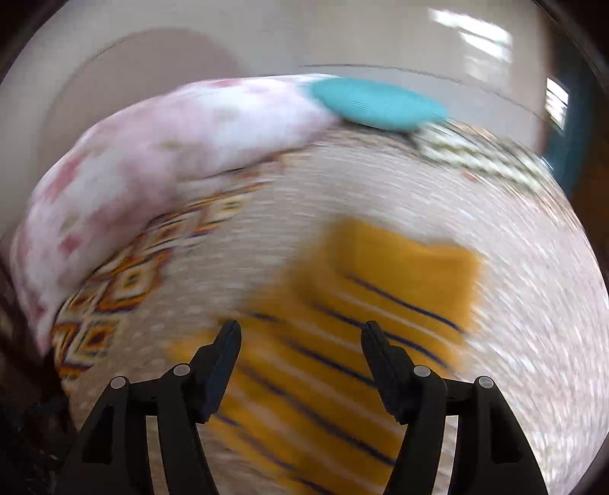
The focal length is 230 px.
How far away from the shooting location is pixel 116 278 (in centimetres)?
33.5

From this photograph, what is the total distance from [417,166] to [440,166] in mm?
73

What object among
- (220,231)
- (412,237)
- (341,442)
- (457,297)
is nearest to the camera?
(341,442)

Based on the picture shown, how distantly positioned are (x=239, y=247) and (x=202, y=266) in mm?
63

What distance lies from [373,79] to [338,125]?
4.178ft

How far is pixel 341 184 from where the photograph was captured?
0.440 m

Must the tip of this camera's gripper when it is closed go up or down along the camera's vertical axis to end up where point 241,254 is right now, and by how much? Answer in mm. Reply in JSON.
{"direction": "up", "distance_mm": 48}

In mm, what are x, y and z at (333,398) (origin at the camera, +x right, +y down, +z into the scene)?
(30, 122, 183)

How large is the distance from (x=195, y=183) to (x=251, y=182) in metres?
0.128

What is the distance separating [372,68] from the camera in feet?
4.415

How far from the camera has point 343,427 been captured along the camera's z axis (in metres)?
0.164

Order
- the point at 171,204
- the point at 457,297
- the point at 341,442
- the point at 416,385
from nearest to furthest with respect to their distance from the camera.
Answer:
the point at 416,385 < the point at 341,442 < the point at 457,297 < the point at 171,204

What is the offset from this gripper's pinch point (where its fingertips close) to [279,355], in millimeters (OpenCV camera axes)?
(-22, 54, 86)

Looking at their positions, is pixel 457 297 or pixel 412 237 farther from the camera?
pixel 412 237

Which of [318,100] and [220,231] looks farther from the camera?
[318,100]

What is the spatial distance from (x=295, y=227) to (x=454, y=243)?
0.253 meters

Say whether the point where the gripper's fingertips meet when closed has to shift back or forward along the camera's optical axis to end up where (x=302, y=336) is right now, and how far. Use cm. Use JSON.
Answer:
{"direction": "forward", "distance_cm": 9.7}

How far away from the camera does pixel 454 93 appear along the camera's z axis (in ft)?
3.774

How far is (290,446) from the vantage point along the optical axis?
6.18 inches

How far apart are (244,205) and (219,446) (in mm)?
388

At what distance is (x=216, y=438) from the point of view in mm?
167

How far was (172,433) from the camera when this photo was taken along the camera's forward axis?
43mm

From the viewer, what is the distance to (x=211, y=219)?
41.2 centimetres

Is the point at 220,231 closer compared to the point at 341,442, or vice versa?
the point at 341,442

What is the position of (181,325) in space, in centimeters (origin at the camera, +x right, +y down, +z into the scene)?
(-14.8, 7.9, 25.8)

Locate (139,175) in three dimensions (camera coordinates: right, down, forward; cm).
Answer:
(-30.8, -16.6, 34.9)

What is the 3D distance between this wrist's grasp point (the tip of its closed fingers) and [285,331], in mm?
109
